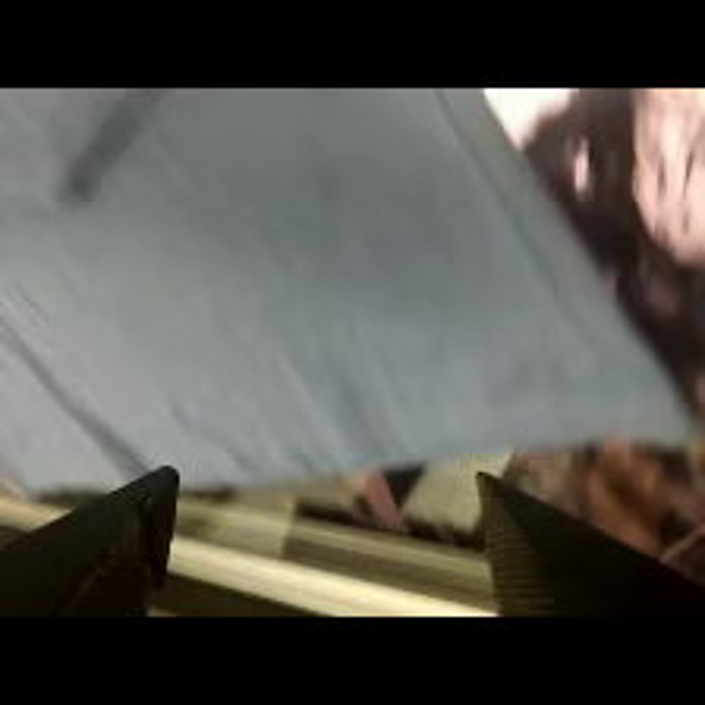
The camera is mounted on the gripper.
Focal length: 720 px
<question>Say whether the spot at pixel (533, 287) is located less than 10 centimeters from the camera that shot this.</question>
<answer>No.</answer>
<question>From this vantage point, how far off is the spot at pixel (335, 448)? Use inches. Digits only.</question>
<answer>13.9</answer>
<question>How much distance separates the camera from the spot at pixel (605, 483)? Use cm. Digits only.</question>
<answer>28.4</answer>
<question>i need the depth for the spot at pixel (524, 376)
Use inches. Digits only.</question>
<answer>10.7</answer>
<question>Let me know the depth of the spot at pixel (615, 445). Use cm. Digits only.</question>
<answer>27.0</answer>
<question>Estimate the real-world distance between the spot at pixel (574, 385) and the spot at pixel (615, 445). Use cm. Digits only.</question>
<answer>2.9</answer>
